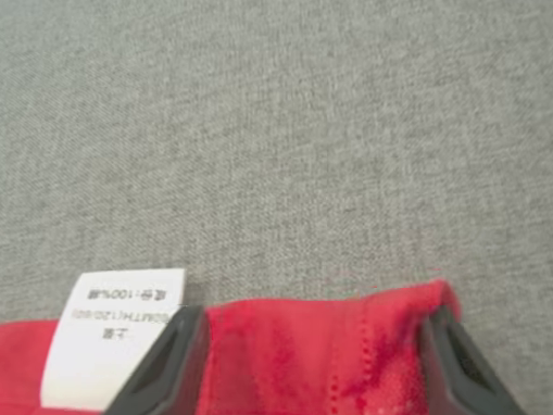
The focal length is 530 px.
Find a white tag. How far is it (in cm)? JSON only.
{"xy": [115, 339], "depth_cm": 10.7}
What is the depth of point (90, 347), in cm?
10.7
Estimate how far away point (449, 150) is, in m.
0.110
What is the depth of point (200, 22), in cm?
15.0
